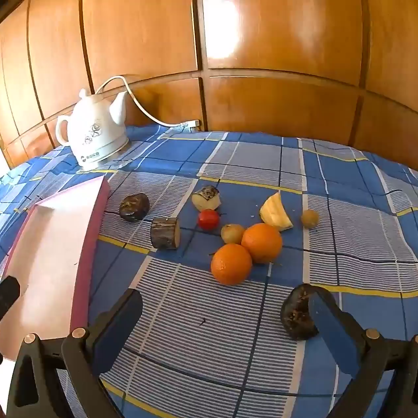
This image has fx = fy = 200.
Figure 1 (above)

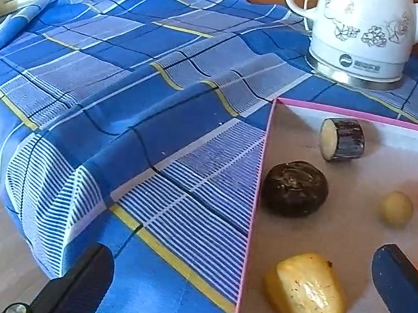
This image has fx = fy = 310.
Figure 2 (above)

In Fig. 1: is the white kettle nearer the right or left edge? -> left
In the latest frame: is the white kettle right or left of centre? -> right
